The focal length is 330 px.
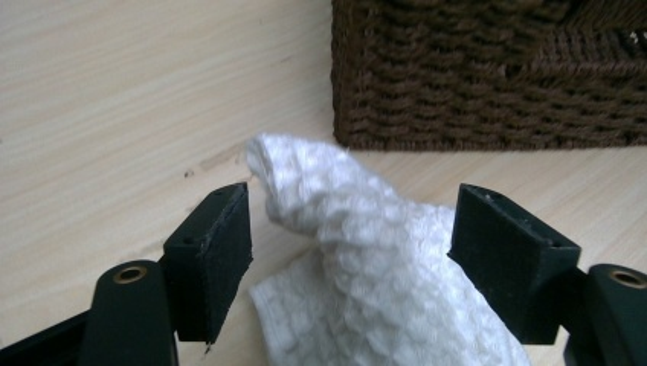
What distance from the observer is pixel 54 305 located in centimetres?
17.1

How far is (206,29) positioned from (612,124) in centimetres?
30.4

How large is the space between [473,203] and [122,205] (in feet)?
0.645

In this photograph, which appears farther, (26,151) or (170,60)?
(170,60)

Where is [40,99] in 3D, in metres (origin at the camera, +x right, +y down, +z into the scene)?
(-0.203, -0.060, 0.236)

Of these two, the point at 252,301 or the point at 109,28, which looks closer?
the point at 252,301

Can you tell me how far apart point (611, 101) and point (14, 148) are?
14.59 inches

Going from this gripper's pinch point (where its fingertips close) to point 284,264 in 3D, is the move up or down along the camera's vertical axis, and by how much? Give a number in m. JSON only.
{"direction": "down", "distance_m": 0.038}

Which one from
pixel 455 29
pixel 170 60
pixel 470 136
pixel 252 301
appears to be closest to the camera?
pixel 455 29

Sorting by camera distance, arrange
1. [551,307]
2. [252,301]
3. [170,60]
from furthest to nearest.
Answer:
1. [170,60]
2. [252,301]
3. [551,307]

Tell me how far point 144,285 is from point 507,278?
77 millimetres

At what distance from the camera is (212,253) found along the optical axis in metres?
0.071

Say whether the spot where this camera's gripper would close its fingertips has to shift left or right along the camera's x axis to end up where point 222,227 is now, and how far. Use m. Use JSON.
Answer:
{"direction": "left", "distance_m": 0.033}

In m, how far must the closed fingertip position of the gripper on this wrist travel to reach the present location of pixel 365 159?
0.111

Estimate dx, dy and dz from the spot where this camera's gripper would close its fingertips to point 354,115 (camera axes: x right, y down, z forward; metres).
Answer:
(0.009, -0.048, 0.084)

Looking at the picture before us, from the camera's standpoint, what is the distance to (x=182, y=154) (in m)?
0.218

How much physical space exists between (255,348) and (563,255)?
146 millimetres

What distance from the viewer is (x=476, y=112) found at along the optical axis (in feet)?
0.645

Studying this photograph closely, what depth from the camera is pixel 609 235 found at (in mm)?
200

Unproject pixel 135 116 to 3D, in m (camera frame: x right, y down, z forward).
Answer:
(-0.133, -0.047, 0.231)

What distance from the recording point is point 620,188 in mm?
217

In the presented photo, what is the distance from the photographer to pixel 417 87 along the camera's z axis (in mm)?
180

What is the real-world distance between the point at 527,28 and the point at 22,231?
28.9cm

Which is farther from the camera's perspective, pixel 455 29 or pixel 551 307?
pixel 455 29

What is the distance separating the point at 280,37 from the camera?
0.276 m

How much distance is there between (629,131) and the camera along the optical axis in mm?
218

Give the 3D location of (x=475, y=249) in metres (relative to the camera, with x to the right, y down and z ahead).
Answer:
(0.040, 0.018, 0.088)
